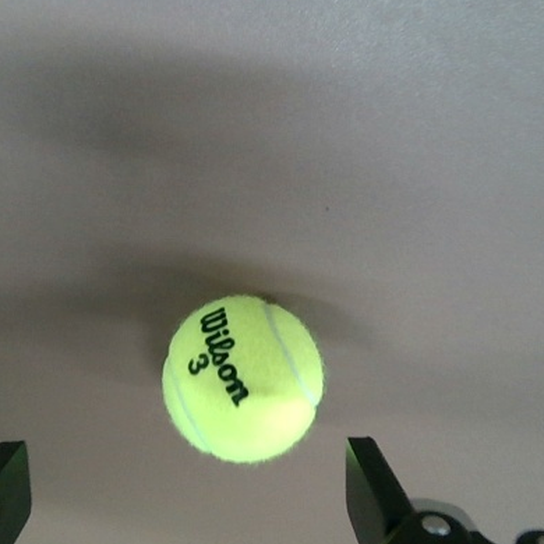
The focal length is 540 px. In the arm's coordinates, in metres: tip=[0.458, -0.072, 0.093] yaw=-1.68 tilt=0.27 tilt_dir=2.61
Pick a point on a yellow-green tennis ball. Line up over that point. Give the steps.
Yellow-green tennis ball: at (243, 364)
Going straight down, the gripper lands at: (206, 371)
Gap right in the image: about 0.015 m
Gap up in the image: about 0.003 m
Image right, in the arm's axes = (cos(yaw), sin(yaw)) = (cos(-1.68), sin(-1.68)) = (-0.109, -0.994)
Image up, in the arm's axes = (-sin(yaw), cos(yaw)) = (0.994, -0.109)
Move = gap right * image right + gap up * image up = 0.015 * (-0.109, -0.994) + 0.003 * (0.994, -0.109) = (0.001, -0.015) m
Target = tip + move = (0.458, -0.072) + (0.001, -0.015) = (0.459, -0.087) m
Length of the move = sqrt(0.001^2 + (-0.015)^2) = 0.015 m
Lined up to begin with (within 0.02 m)? 0.015 < 0.02, so yes
